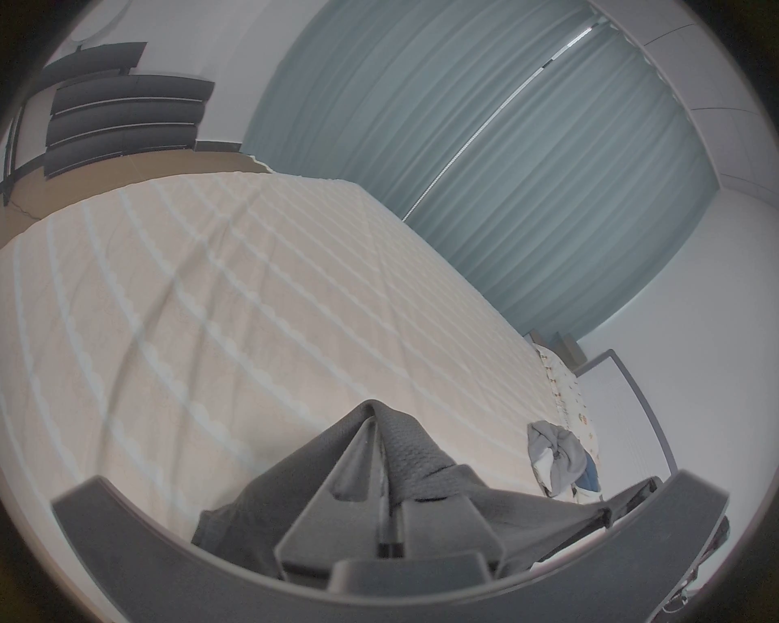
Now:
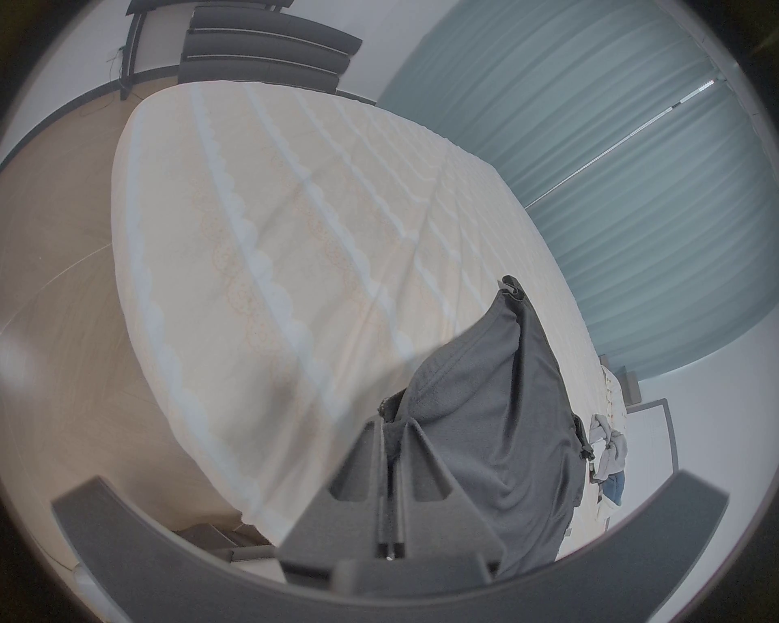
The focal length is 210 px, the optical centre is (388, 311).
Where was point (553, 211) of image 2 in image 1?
[436, 210]
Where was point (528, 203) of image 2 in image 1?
[409, 210]
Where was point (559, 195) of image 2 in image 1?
[438, 193]
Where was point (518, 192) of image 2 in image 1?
[396, 201]
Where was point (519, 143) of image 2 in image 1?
[385, 151]
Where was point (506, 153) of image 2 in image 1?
[375, 165]
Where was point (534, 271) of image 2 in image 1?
[392, 304]
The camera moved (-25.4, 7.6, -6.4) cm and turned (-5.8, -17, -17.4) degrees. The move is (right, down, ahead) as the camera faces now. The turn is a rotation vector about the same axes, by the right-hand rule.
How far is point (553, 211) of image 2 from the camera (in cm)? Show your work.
Same point in image 1: (436, 210)
Lens distortion: too large to triangulate
Depth by eye ≈ 110.0 cm
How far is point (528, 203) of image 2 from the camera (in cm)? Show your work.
Same point in image 1: (409, 210)
Lens distortion: too large to triangulate
Depth by eye ≈ 119.0 cm
